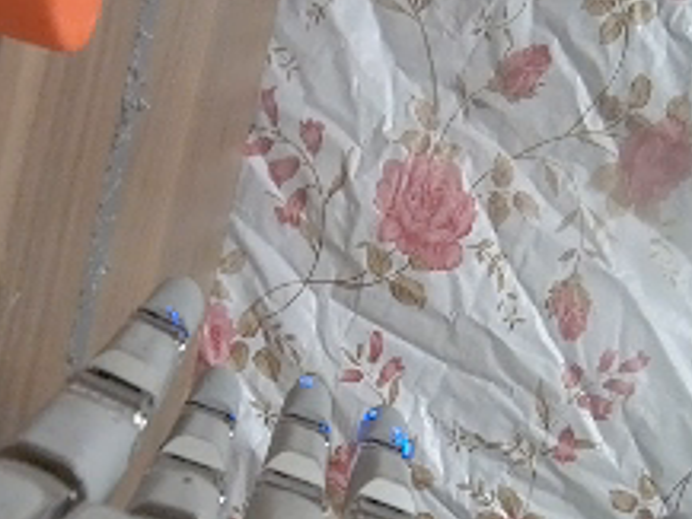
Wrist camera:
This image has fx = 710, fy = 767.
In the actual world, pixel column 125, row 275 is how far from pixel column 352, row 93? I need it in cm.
27.9cm
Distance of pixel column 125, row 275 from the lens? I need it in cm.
31.7cm
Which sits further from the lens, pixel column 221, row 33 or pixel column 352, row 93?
pixel column 352, row 93
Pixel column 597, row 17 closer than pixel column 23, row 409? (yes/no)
no
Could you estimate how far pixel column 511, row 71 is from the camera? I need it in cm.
55.3cm
